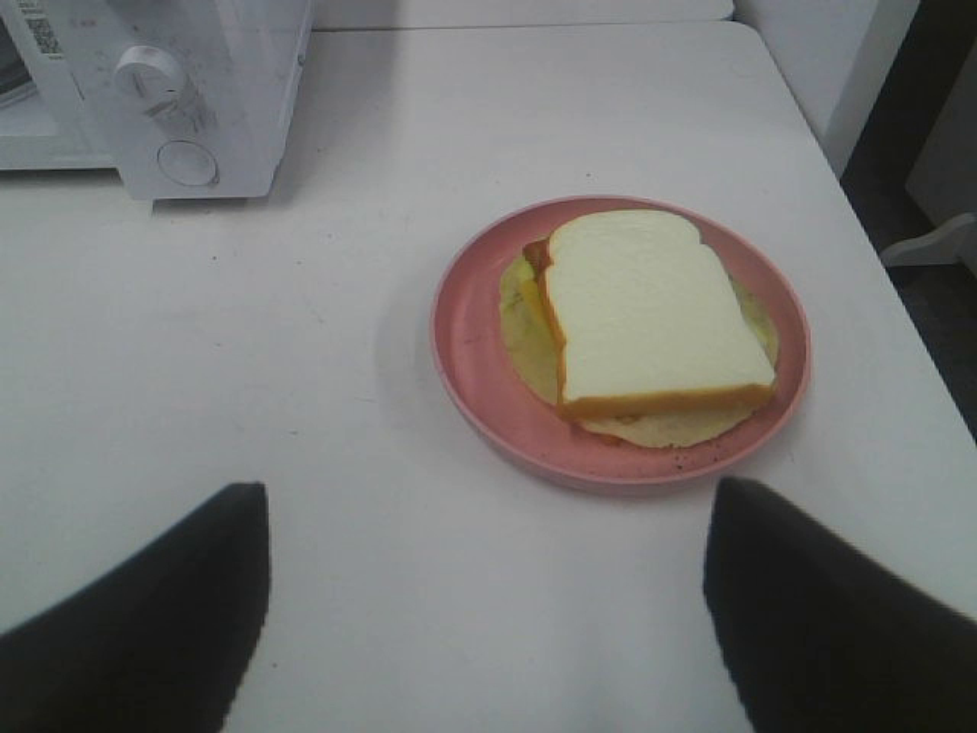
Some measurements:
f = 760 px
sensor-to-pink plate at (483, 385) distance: 0.429 m
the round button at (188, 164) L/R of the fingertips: left
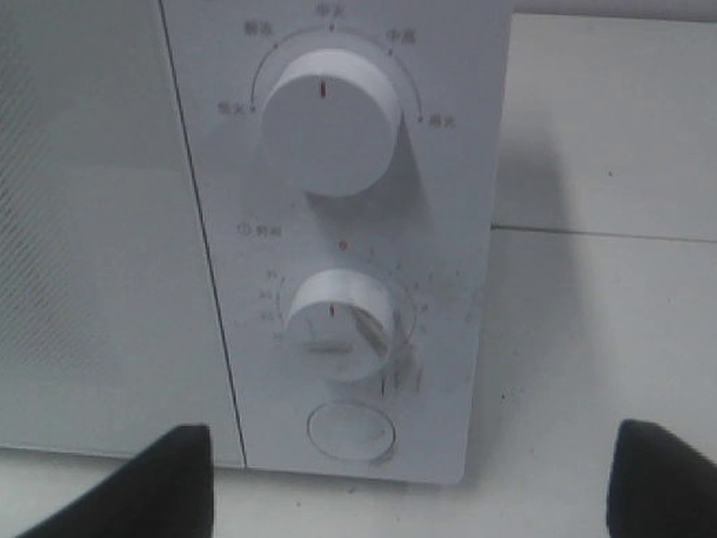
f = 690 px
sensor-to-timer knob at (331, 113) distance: 0.181 m
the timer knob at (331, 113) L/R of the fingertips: left
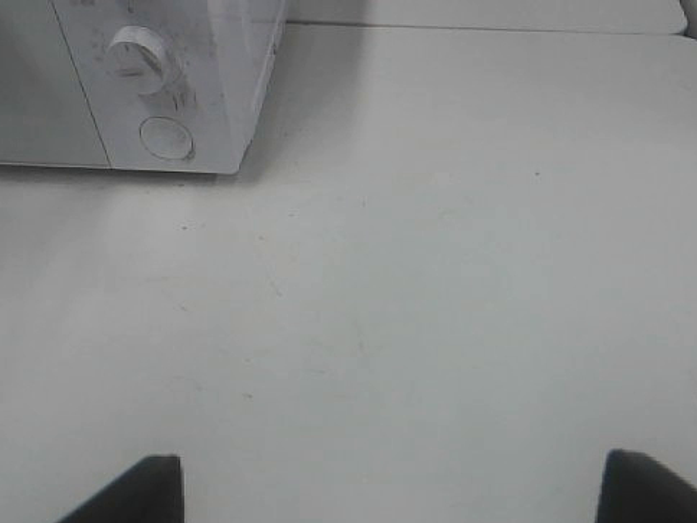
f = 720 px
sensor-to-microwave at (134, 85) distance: 0.448 m
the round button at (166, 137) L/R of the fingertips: left
